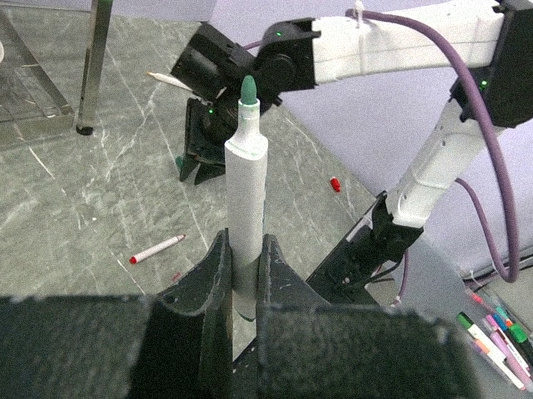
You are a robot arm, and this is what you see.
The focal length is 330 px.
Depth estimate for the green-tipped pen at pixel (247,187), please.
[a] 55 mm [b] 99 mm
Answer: [b]
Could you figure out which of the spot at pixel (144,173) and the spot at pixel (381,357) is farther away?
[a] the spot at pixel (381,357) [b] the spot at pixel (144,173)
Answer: [b]
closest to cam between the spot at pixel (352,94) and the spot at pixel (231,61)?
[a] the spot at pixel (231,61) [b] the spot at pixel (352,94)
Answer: [a]
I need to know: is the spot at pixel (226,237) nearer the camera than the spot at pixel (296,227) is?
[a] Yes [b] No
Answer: [a]
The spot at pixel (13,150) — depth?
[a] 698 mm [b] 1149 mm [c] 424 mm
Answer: [c]
